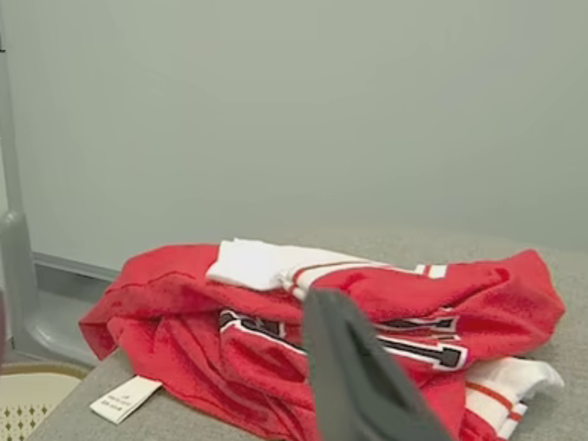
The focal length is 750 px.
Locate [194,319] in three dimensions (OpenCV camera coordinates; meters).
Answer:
(-0.049, 0.050, 0.377)

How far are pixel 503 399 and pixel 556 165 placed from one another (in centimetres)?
55.2

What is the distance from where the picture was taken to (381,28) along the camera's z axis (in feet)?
2.73

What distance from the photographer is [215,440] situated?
324 millimetres

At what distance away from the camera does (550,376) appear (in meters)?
0.35

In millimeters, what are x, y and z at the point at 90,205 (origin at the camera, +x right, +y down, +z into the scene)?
(-284, -24, 1027)

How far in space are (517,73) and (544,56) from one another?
0.03 metres

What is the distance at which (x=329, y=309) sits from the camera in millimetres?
100

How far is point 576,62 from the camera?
79.7cm

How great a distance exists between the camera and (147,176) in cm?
98.1

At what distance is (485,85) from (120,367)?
56.4 centimetres

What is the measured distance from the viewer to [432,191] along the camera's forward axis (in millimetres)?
883

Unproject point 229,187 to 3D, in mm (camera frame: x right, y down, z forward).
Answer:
(-80, -43, 953)

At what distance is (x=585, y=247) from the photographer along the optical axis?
857 millimetres

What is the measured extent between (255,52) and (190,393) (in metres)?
0.60

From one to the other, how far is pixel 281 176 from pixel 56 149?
32.6cm

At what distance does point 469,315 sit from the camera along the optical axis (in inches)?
13.58

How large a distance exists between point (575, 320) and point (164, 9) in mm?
627
